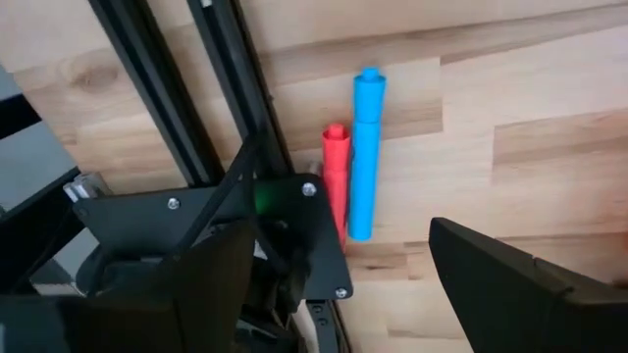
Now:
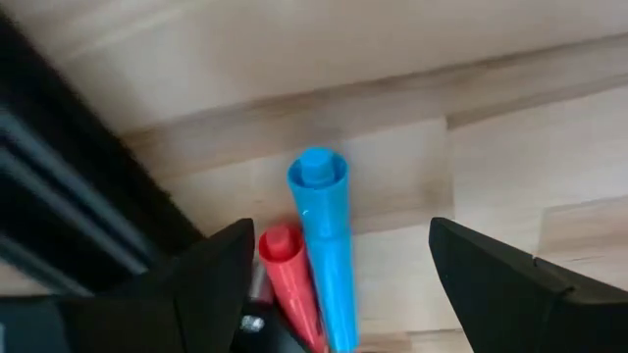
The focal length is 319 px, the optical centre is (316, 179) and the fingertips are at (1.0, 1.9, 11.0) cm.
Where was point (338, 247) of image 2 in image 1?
[374, 133]
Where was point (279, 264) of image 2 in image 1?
[335, 141]
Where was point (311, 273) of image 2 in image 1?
[351, 160]
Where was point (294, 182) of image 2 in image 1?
[358, 79]
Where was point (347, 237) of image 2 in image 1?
[379, 132]
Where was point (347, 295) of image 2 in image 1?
[371, 184]
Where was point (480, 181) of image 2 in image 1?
[458, 102]
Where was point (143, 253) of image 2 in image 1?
[255, 125]
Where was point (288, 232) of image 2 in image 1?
[342, 126]
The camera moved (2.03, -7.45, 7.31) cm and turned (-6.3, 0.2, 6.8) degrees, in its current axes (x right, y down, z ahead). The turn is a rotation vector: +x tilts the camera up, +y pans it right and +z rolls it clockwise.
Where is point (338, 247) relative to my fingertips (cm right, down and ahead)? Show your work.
In image 1: (374, 133)
Lens distortion: small
Without the rotation = (374, 133) rotated by (6.3, -0.2, -6.8) degrees = (366, 90)
Disparity in y = 90 - 247 = -157 px
Pixels from centre = 90 - 179 = -89 px
Depth = (focal length * move down - pixels from centre * move ahead) / disparity = (319 * (-7.45) - (-89) * 7.31) / (-157) = (-2376.55 - (-650.59)) / (-157) = -1725.96 / (-157) = 11.0 cm
Right of the camera = (x - centre x) * depth / focal length = (338 - 316) * 11.0 / 319 = 0.8 cm
Down from the camera = (y - centre y) * depth / focal length = (247 - 179) * 11.0 / 319 = 2.3 cm
From the fingertips = (right, down, depth) - fingertips = (0.8, 2.3, 11.0) - (1.0, 1.9, 11.0) = (-0.2, 0.4, 0.0) cm
Between the fingers? yes
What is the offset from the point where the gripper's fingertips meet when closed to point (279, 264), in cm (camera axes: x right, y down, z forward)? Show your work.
In image 1: (335, 141)
Lens distortion: small
Without the rotation = (335, 141) rotated by (6.3, -0.2, -6.8) degrees = (327, 103)
Disparity in y = 103 - 264 = -161 px
Pixels from centre = 103 - 179 = -76 px
Depth = (focal length * move down - pixels from centre * move ahead) / disparity = (319 * (-7.45) - (-76) * 7.31) / (-161) = (-2376.55 - (-555.56)) / (-161) = -1820.99 / (-161) = 11.3 cm
Right of the camera = (x - centre x) * depth / focal length = (279 - 316) * 11.3 / 319 = -1.3 cm
Down from the camera = (y - centre y) * depth / focal length = (264 - 179) * 11.3 / 319 = 3.0 cm
From the fingertips = (right, down, depth) - fingertips = (-1.3, 3.0, 11.3) - (1.0, 1.9, 11.0) = (-2.3, 1.1, 0.3) cm
Between the fingers? maybe
